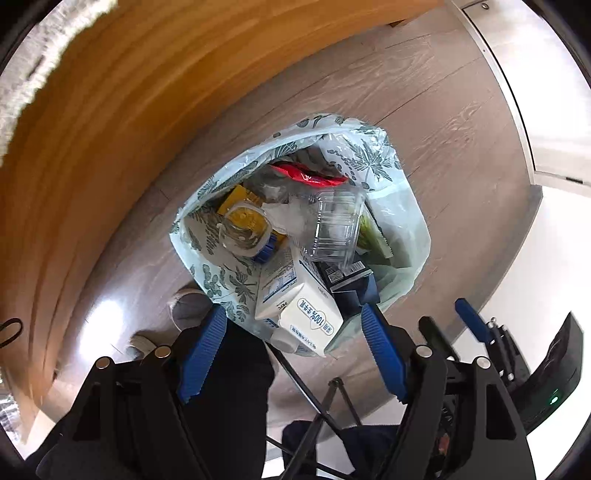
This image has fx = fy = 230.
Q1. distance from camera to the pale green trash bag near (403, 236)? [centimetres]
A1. It's 26.9 cm away.

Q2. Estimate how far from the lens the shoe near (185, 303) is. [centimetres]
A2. 42.6 cm or so.

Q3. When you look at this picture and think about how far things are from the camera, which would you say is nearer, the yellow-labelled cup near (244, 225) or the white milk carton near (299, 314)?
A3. It's the white milk carton.

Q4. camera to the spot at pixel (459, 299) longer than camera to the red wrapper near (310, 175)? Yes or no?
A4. no

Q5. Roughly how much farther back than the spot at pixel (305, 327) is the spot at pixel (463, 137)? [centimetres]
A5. About 24.5 cm.

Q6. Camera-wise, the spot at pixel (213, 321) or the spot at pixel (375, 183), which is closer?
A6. The spot at pixel (213, 321) is nearer.

